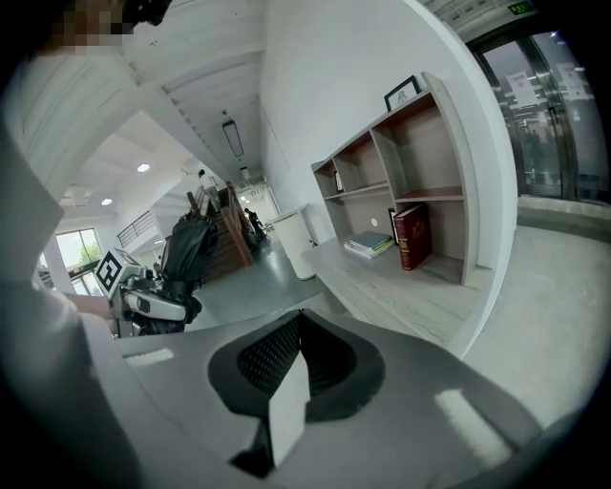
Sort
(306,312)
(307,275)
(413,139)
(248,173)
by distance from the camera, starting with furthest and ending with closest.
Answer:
(248,173), (307,275), (413,139), (306,312)

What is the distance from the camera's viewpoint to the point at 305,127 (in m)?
1.058

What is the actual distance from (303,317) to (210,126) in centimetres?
307.1

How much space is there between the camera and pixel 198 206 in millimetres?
4368

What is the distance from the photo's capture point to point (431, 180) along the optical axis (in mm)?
422

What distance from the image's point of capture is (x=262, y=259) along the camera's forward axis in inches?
121.81

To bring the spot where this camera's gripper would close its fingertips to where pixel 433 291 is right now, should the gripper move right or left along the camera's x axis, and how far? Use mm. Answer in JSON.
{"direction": "right", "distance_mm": 447}

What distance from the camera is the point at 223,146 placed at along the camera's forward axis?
259.2 centimetres

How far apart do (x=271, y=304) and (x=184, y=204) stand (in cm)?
431.1

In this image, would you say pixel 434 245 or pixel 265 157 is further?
pixel 265 157

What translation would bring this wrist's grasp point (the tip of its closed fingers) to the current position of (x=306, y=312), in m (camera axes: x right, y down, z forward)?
(0.010, 0.000, -0.007)

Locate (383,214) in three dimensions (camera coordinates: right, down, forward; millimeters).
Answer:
(459, -150, 757)

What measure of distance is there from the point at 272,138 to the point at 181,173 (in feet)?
13.593

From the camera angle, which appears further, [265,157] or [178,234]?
[265,157]

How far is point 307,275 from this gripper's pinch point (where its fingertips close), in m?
1.538

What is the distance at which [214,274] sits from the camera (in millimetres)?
3028

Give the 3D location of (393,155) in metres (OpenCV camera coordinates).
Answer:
(0.360, -0.339, 0.468)

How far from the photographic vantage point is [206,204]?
190.63 inches

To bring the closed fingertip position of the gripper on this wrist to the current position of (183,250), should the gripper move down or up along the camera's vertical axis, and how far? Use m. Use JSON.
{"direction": "up", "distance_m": 0.036}

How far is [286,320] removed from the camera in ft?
0.293

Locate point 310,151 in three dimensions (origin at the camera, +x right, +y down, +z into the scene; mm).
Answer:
(70, -807, 1183)

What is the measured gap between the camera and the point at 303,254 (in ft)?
3.859

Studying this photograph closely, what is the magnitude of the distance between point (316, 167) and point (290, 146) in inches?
31.57

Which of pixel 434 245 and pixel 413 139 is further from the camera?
pixel 434 245

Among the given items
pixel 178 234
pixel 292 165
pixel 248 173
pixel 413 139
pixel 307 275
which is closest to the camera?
pixel 178 234

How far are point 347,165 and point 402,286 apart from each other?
26.69 inches

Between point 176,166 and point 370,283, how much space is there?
5968mm
